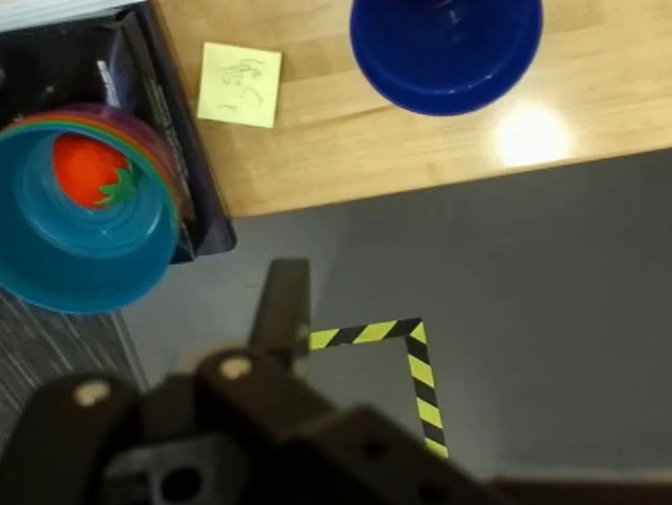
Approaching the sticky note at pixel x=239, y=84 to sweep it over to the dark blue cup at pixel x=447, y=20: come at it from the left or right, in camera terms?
left

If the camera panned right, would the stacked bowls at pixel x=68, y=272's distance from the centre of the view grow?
yes

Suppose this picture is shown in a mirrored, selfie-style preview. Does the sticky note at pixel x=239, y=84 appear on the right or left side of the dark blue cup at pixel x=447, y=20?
right

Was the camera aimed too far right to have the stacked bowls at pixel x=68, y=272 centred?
yes

